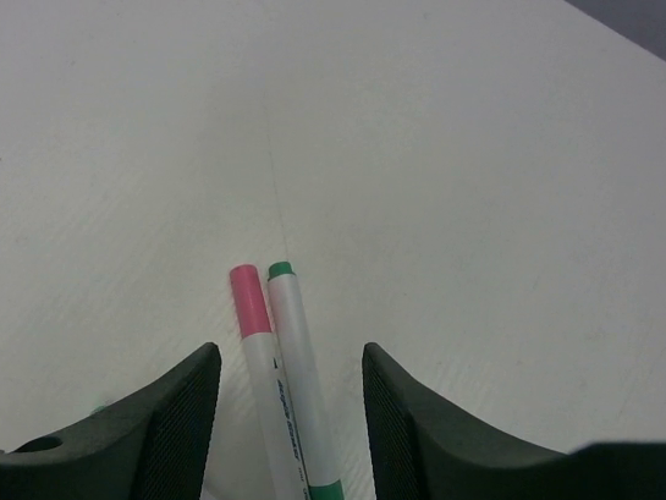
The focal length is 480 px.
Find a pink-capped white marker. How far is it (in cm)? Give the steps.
Location: (264, 363)
Edge pixels: (260, 422), (292, 415)
Span in the image = sqrt((292 - 260)^2 + (422 - 415)^2) = 33 px
True span: about 1.3 cm
Distance = focal length * true span / span in the image = 480 * 1.3 / 33 = 18.9 cm
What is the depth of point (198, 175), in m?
0.216
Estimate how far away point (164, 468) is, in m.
0.091
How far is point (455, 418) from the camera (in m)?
0.087
